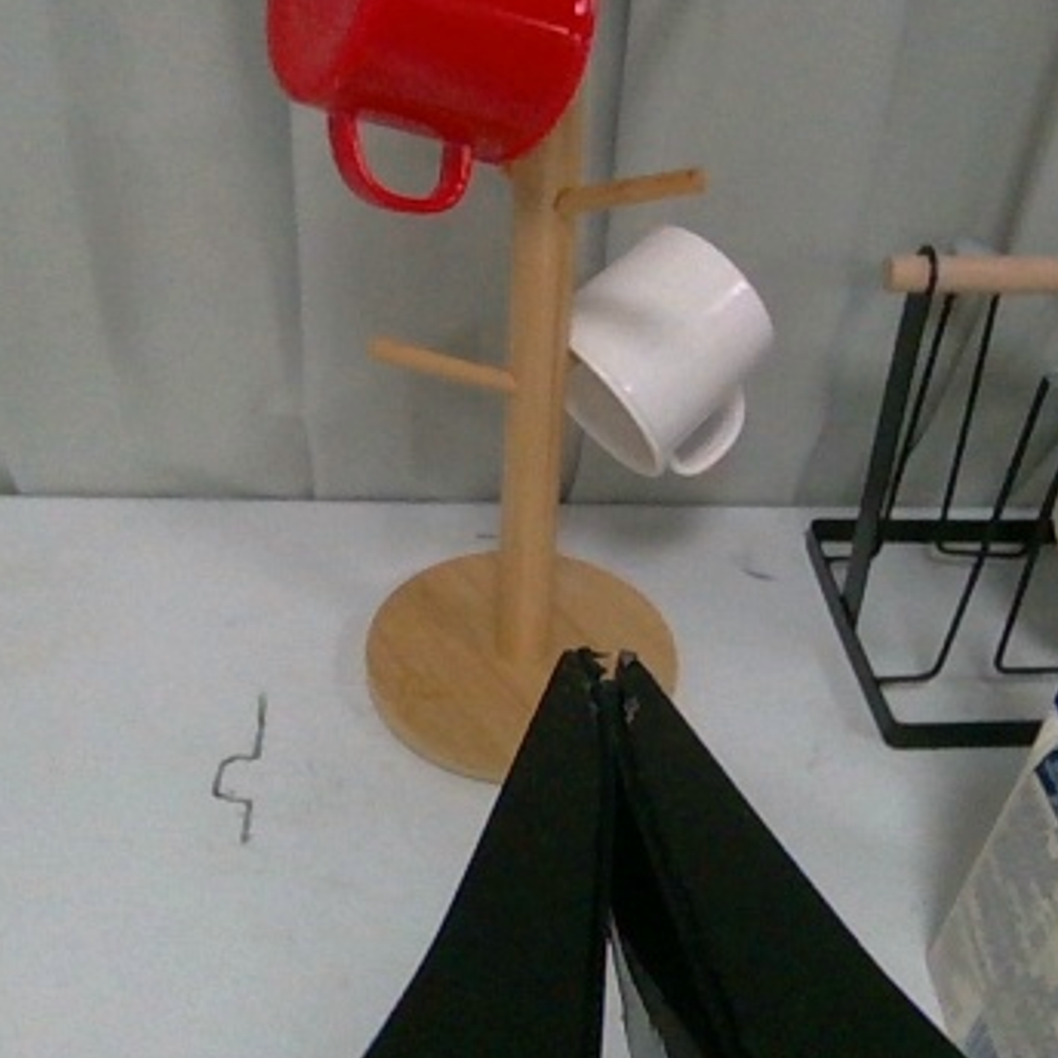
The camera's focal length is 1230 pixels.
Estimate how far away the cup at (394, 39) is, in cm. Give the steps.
Actual size ≈ 8.9 cm
Opposite edges: (269, 7), (576, 86)
Size in pixels = sqrt((576 - 269)^2 + (86 - 7)^2) = 317 px
Depth = focal length * actual size / size in pixels = 1230 * 8.9 / 317 = 34.5 cm
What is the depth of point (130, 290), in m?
0.51
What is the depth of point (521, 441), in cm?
43.5
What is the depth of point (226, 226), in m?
0.50
